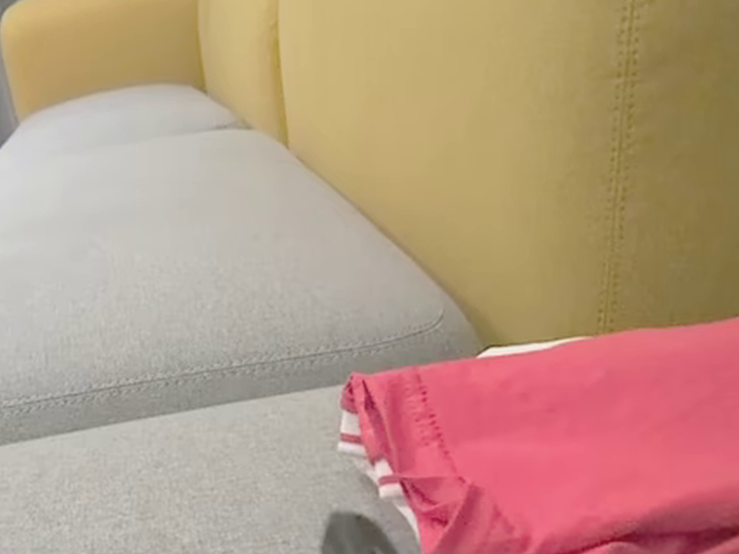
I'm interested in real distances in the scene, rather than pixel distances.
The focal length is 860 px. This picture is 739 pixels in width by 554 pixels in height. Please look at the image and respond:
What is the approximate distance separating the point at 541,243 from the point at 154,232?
0.357 m

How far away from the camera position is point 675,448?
24.2cm

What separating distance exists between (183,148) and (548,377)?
1135 millimetres

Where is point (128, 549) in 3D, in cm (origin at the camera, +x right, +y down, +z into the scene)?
(-8.3, 9.6, 29.0)

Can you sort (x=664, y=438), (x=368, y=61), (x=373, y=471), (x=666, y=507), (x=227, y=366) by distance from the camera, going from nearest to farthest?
(x=666, y=507)
(x=664, y=438)
(x=373, y=471)
(x=227, y=366)
(x=368, y=61)

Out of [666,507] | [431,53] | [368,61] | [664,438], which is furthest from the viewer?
[368,61]

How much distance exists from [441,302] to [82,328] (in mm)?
266

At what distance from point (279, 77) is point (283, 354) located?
113.8cm

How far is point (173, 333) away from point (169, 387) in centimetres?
5.0

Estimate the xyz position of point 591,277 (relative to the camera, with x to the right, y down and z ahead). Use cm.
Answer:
(14.2, 0.5, 63.9)

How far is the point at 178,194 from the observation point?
3.319ft

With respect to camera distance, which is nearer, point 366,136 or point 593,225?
point 593,225

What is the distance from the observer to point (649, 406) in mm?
262

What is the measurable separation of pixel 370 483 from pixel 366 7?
2.605 ft

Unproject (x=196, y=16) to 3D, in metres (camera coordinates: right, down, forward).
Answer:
(-0.518, -0.764, 2.709)

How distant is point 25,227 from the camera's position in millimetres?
939

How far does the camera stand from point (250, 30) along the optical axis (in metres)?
1.762

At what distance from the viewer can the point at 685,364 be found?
0.908 ft

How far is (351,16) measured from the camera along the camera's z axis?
3.629ft

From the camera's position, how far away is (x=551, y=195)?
25.68 inches

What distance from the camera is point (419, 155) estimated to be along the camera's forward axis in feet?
2.926

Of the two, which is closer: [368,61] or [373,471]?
[373,471]
